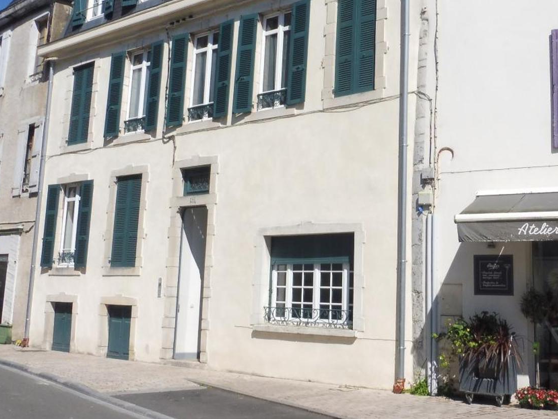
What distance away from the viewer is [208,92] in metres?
15.6

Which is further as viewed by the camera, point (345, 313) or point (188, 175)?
point (188, 175)

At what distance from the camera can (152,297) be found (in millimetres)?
15948

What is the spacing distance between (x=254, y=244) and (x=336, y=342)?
2504 mm

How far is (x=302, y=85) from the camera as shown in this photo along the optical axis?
1359 cm

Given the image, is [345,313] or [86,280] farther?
[86,280]

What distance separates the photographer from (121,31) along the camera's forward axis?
17.5m

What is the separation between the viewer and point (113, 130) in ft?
57.6

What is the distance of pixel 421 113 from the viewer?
38.8 feet

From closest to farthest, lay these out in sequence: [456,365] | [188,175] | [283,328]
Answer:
[456,365]
[283,328]
[188,175]

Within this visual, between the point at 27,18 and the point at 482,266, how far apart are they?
15830 millimetres

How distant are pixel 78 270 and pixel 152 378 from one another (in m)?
5.48

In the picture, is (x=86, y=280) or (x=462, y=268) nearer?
(x=462, y=268)

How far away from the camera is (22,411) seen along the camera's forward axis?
994 cm

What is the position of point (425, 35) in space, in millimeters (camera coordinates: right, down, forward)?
(2272, -2696, 12007)

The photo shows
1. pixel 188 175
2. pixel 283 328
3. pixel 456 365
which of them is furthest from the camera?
pixel 188 175

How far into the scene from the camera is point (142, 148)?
16.8m

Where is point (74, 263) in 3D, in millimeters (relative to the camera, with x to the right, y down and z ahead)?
(-4603, 1195, 18182)

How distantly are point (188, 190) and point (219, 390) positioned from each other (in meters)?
4.85

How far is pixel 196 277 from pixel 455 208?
636 cm

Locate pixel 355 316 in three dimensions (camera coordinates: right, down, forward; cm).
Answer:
(118, 165, 1223)

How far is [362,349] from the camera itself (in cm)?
1212

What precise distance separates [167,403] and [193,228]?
18.8 ft
